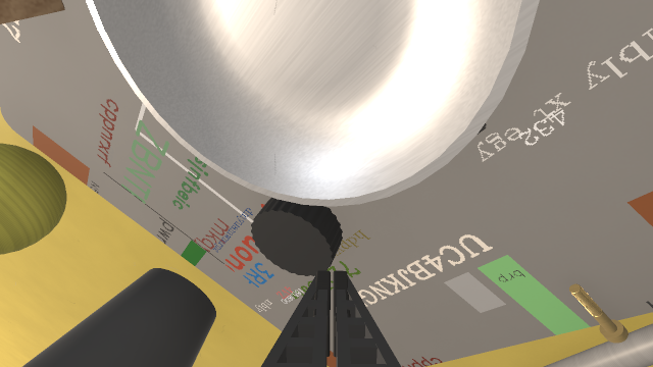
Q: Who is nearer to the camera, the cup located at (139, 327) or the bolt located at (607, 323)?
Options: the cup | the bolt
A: the bolt
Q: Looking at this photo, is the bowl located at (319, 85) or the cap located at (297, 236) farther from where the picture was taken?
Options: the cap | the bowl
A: the cap
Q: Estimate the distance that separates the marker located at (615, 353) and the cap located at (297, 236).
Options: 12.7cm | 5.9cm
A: 12.7cm
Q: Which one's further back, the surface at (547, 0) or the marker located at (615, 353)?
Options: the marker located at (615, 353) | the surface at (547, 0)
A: the marker located at (615, 353)
